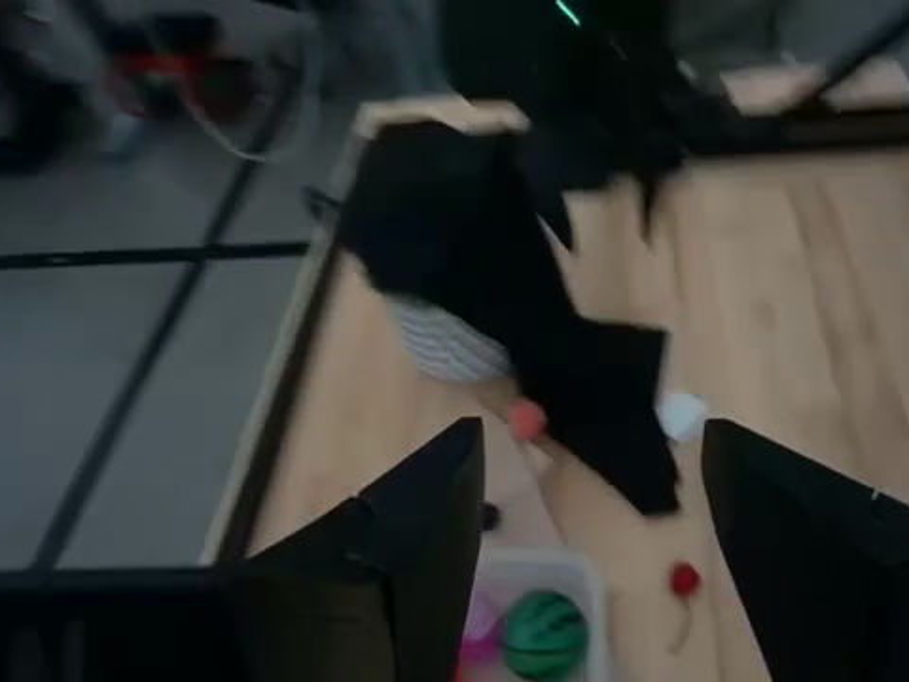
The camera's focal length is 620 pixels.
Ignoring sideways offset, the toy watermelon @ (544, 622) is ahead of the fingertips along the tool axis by 23 cm.
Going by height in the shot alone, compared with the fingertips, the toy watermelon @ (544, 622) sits lower.
